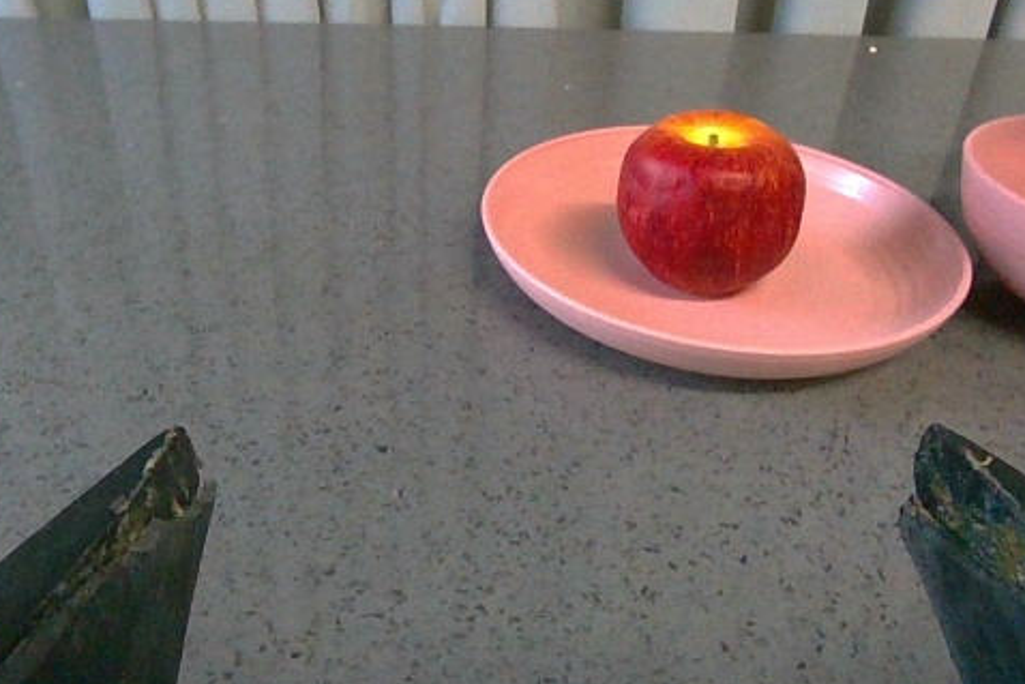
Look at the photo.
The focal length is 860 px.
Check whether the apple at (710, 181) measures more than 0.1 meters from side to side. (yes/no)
no
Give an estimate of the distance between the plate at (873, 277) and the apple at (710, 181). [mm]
about 100 millimeters
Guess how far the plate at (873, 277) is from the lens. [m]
about 0.353 meters
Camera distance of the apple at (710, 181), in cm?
about 30.7 centimeters
